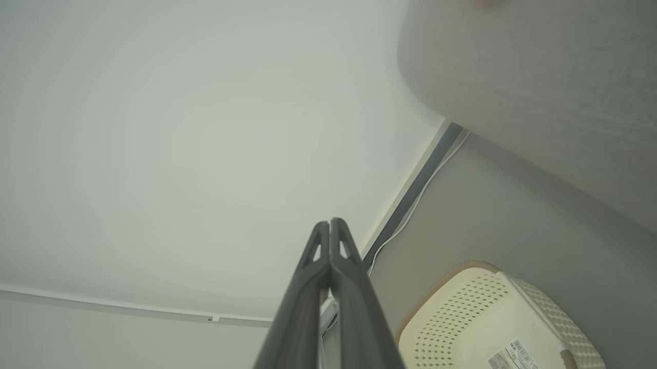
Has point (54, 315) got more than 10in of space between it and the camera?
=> yep
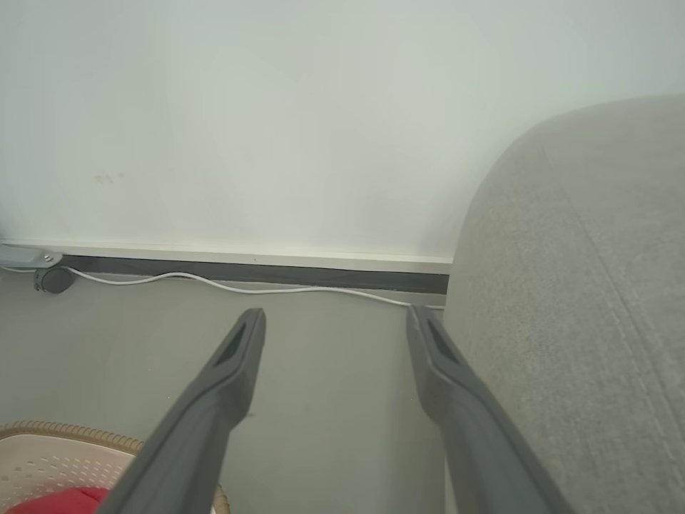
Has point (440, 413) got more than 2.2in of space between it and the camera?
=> yep
